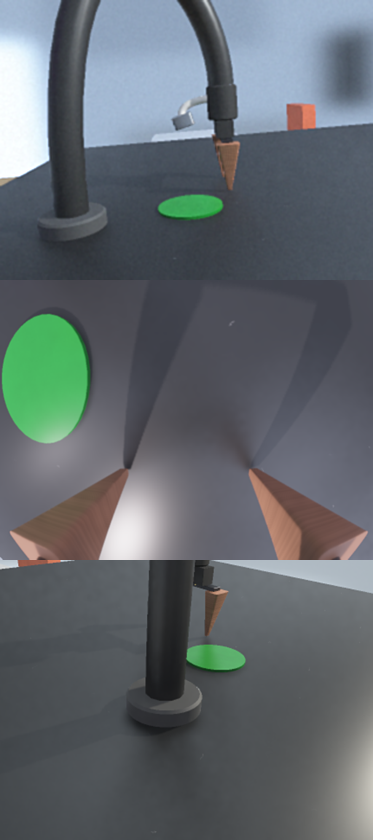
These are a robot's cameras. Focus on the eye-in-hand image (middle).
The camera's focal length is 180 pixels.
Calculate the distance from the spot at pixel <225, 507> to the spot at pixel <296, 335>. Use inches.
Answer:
5.2
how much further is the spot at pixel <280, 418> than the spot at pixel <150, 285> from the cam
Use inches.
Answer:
0.9
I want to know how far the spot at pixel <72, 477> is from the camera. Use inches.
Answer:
4.9
